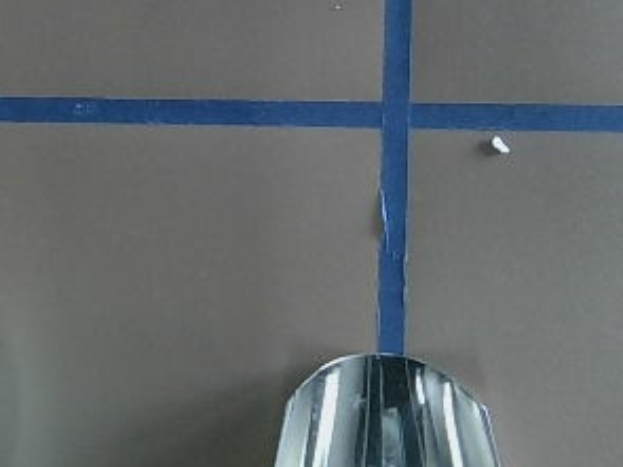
Quick check: how far is point x=205, y=282 from point x=512, y=3? Measure in mm.
157 mm.
Distance of point x=298, y=155 relative to point x=433, y=5? Measure in mm.
77 mm.
Estimate the camera's range to point x=328, y=87. Measure in mm.
372 mm.
How far would I have to move to get from point x=328, y=87 to point x=237, y=26 in a straight line? Measure in mm.
43 mm.
Depth to point x=205, y=282, please. Measure in mm.
377 mm.
